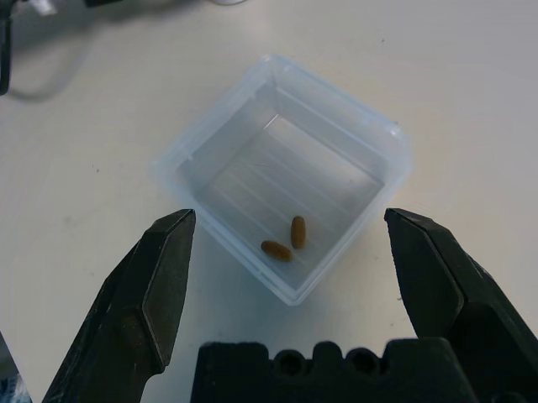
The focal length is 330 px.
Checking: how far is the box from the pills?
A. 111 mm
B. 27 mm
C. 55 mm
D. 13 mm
C.
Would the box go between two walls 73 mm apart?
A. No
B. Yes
A.
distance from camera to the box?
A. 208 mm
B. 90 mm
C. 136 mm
A.
